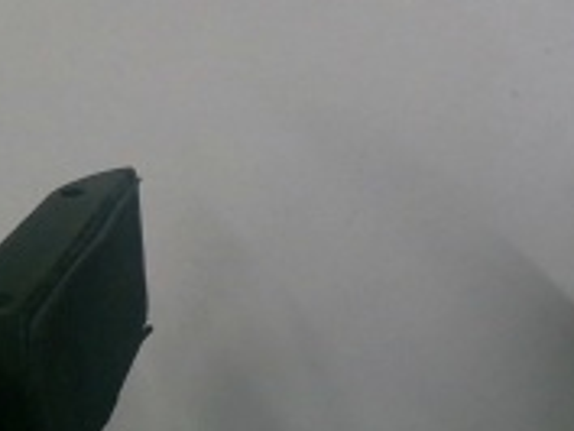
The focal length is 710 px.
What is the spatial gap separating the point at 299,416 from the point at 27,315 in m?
0.058

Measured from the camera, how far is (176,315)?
124 millimetres

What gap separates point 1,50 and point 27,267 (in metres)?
0.110

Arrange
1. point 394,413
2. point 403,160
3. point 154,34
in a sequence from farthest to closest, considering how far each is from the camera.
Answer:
point 154,34
point 403,160
point 394,413

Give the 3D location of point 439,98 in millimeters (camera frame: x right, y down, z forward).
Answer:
(30, -23, 138)

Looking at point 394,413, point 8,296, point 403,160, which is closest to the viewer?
point 8,296

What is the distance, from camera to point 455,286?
11.8cm

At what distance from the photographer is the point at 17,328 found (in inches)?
2.54

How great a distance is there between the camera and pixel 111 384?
8.3 centimetres

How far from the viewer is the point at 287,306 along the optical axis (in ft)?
0.399

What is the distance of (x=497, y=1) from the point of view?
14.8cm

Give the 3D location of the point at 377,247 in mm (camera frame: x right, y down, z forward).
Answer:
(16, 6, 124)

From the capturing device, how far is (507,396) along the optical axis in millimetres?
108

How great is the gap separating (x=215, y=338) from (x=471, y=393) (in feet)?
0.139

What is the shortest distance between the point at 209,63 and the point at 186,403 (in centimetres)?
7.3

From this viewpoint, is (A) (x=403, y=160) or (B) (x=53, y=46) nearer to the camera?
(A) (x=403, y=160)

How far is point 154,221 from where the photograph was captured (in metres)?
0.135

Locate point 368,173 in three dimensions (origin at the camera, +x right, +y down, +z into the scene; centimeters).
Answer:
(1.5, -0.8, 13.2)

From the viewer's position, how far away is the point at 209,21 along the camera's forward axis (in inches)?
6.25

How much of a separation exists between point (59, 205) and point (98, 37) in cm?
8.8

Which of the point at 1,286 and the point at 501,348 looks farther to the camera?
the point at 501,348
